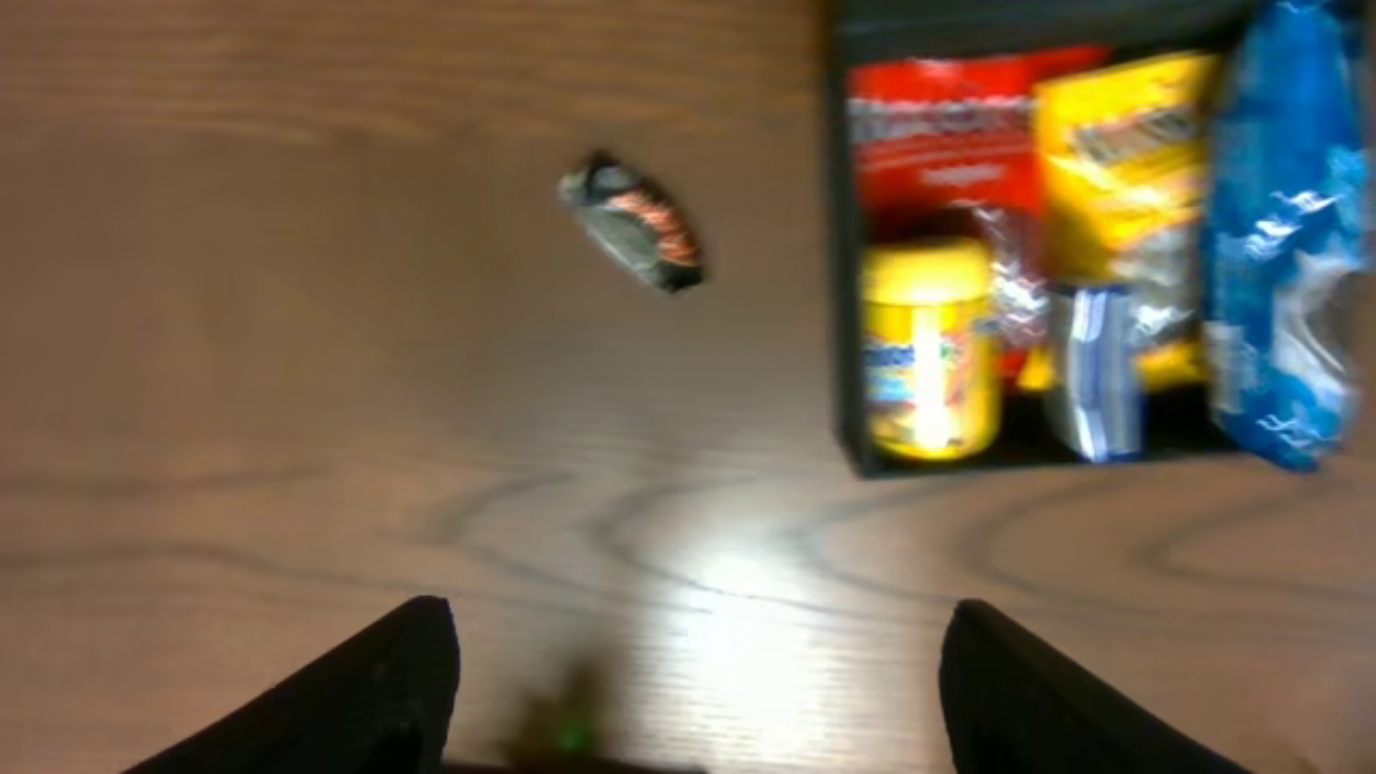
Q: If the lid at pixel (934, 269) is dragged toward the black snack packet at pixel (633, 218), which side of the lid leads, right or left?
A: Left
Q: If the lid should be pushed away from the black snack packet at pixel (633, 218), do the fingers go on its right or left side in the camera image?
A: Left
